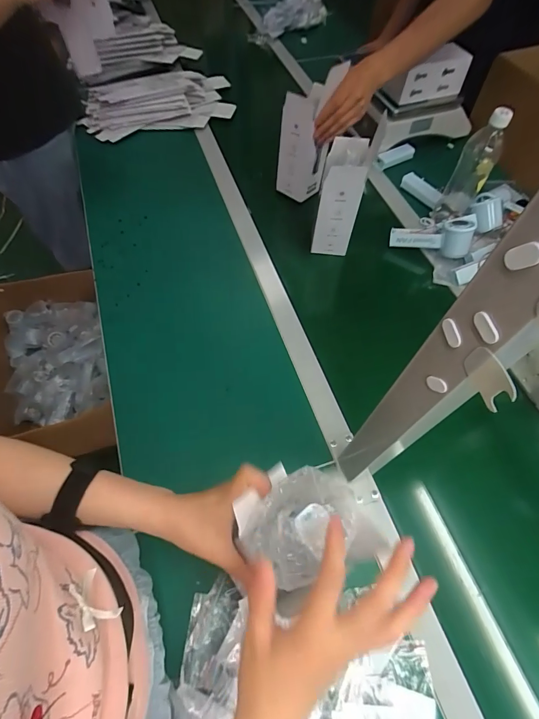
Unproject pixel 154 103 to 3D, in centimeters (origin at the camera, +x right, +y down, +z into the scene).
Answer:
(-29.6, -65.4, 92.6)

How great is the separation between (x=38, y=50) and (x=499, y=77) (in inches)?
43.38

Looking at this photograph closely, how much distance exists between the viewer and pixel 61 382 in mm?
1218

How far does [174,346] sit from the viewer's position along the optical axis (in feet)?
2.108

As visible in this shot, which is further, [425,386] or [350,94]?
[350,94]

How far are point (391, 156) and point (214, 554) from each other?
94.5cm

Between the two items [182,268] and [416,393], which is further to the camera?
[182,268]

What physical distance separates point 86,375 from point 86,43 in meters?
0.885

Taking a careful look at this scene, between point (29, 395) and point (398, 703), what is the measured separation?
4.274 ft

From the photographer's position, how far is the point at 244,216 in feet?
2.989

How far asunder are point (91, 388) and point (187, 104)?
0.894 meters

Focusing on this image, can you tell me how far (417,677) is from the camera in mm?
412

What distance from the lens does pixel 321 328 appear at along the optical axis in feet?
3.184

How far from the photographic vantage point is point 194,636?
0.403 meters

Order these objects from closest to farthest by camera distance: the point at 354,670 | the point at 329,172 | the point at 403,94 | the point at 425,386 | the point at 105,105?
1. the point at 425,386
2. the point at 354,670
3. the point at 329,172
4. the point at 403,94
5. the point at 105,105

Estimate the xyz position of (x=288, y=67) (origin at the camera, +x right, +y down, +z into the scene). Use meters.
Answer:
(0.057, -0.858, 1.063)

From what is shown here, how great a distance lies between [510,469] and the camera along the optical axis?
30.26 inches

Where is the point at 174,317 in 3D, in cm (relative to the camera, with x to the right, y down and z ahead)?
(-17.5, -7.7, 66.8)

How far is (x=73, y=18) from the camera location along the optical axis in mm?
690

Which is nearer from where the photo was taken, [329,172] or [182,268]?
[329,172]

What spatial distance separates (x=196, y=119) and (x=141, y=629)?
1.076 metres

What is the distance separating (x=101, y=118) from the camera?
89.0cm

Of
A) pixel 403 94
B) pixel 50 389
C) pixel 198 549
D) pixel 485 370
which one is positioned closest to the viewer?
pixel 485 370
